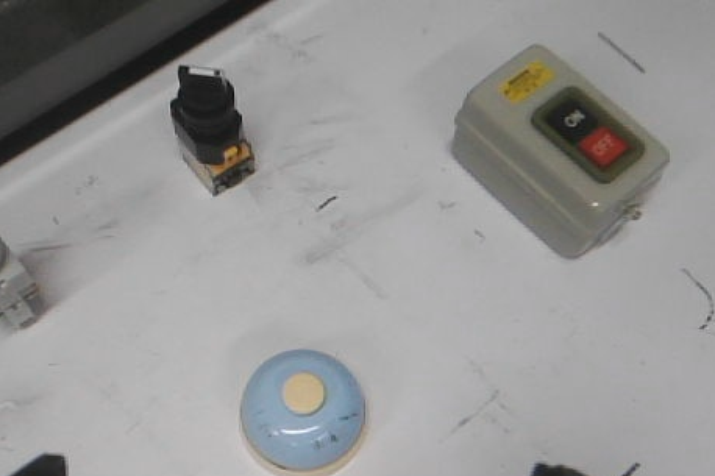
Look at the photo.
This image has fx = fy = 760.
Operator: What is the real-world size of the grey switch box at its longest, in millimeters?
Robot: 104 mm
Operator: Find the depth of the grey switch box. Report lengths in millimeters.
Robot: 377 mm
